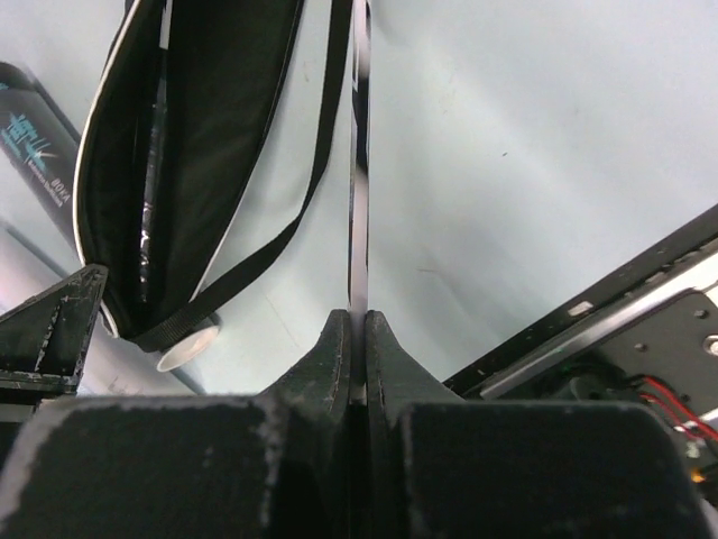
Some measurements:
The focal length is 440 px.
| distance from camera to the spot at pixel 388,164 | 35 centimetres |
| the spot at pixel 656,357 range from camera | 29 centimetres |
| viewer distance to the spot at pixel 570,239 | 31 centimetres |
| true distance the spot at pixel 570,239 to the spot at pixel 273,203 | 25 centimetres |
| line length the spot at pixel 590,341 to the spot at pixel 125,282 | 35 centimetres |
| the spot at pixel 125,282 z distance from camera | 33 centimetres |
| distance from camera to the spot at pixel 273,203 | 40 centimetres |
| est. distance the spot at pixel 388,164 to the spot at pixel 656,357 | 24 centimetres |
